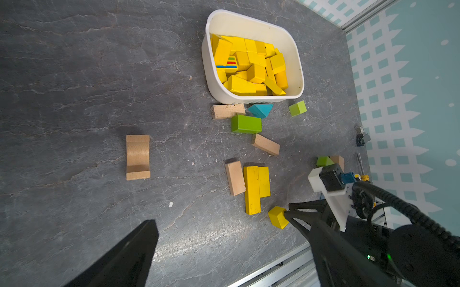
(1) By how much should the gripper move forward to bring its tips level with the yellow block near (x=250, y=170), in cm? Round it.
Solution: 21
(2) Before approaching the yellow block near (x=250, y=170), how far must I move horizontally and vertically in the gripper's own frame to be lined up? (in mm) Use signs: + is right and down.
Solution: (38, 117)
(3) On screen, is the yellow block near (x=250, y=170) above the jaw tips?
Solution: yes
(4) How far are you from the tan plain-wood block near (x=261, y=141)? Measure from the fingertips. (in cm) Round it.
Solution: 28
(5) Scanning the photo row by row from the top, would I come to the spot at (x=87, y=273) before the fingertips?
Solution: no
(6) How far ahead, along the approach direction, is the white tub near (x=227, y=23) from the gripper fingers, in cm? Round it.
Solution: 32
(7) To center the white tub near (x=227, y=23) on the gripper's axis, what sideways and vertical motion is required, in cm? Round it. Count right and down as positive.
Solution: (-1, -14)
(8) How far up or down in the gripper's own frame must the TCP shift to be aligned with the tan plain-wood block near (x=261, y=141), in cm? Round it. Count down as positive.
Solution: 8
